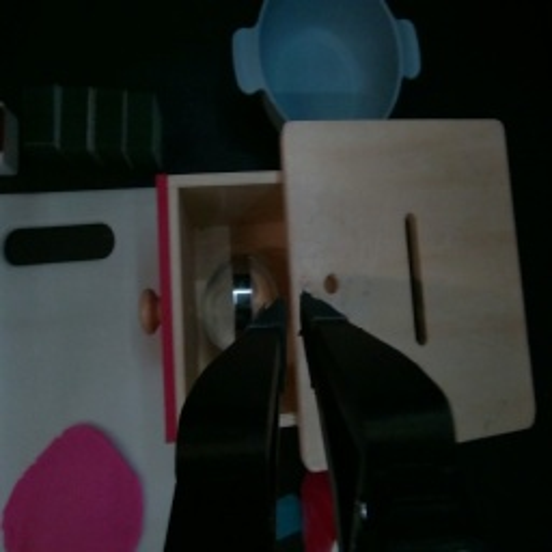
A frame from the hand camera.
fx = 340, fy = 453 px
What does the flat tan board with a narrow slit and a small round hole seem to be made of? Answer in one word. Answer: Wood
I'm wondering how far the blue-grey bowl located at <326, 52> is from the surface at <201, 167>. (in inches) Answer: Around 5.7 inches.
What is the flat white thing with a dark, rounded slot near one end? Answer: It looks like a white cutting board with a handle hole.
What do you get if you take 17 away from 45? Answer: It's 28
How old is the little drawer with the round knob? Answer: The photo doesn't show how old the drawer is.
